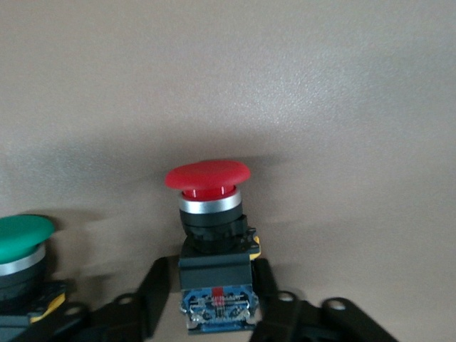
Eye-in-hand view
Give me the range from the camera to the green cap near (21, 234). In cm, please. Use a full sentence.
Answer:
The camera is separated from the green cap near (21, 234) by 13.1 cm.
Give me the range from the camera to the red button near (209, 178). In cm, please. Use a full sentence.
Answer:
The camera is separated from the red button near (209, 178) by 12.3 cm.
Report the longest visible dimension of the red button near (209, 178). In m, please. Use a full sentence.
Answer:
The longest measurement of the red button near (209, 178) is around 0.038 m.
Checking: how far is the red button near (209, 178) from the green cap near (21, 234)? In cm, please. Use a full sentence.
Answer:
Measured in 3D, the distance from the red button near (209, 178) to the green cap near (21, 234) is 9.5 cm.
